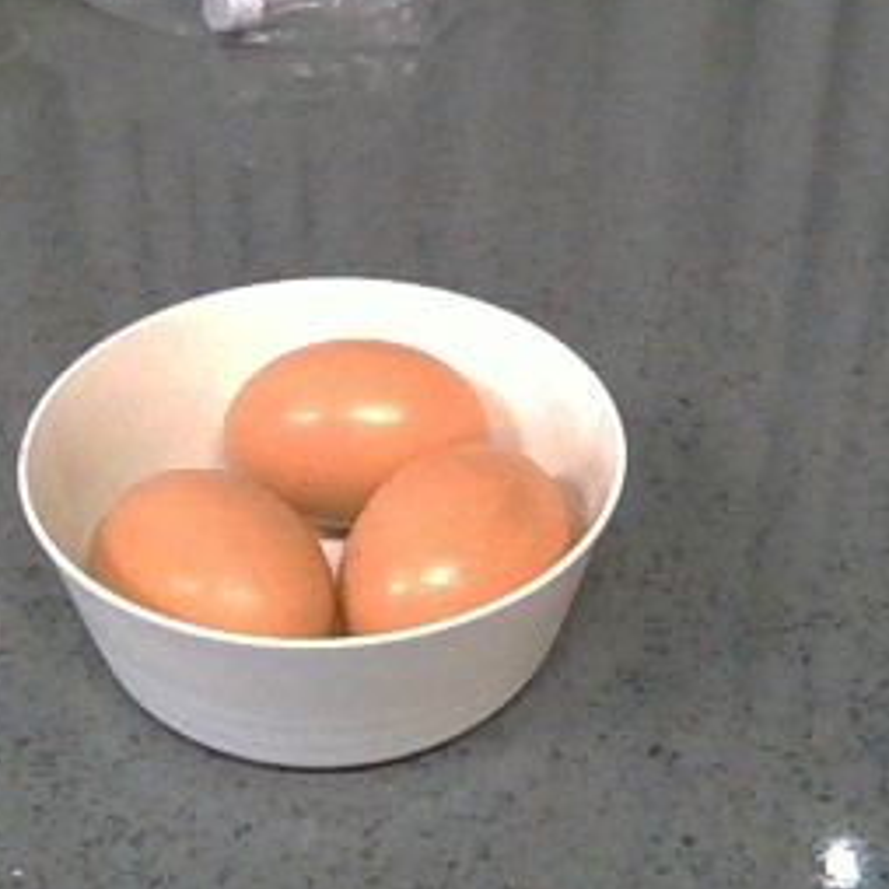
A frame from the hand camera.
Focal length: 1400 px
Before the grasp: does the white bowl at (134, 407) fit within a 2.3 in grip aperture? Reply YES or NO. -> NO
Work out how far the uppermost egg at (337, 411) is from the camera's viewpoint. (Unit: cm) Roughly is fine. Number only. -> 30
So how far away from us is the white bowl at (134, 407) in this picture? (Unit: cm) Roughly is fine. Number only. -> 30
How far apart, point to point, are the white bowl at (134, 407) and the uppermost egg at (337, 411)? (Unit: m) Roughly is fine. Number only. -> 0.04
